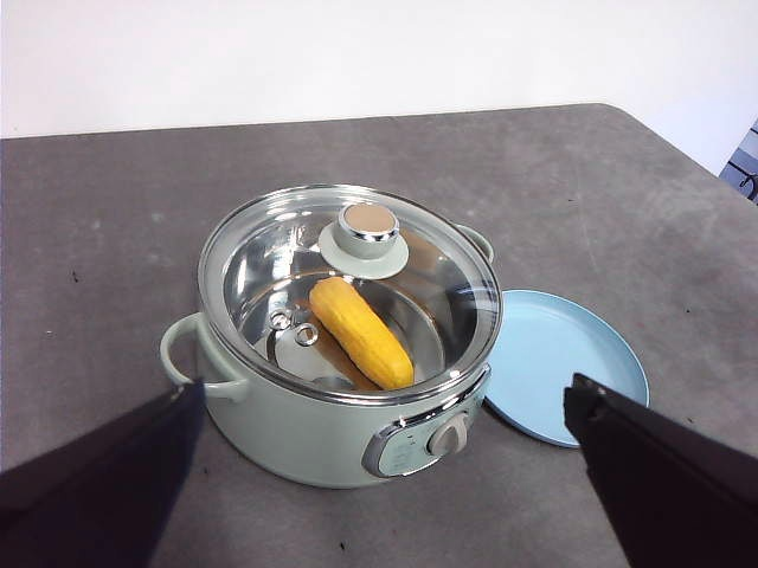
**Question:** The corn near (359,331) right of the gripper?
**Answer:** nope

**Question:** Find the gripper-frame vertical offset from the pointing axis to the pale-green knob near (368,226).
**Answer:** down 2.4cm

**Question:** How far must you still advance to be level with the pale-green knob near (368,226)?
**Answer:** 26.1cm

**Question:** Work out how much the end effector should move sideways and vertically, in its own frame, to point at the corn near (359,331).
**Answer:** left 2.5cm; down 12.9cm

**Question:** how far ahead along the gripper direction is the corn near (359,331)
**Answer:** 30.5cm

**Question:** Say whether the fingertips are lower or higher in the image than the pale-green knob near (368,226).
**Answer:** lower

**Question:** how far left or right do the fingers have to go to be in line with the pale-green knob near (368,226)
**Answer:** left 1.4cm

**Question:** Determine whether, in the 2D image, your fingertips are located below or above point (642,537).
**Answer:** above

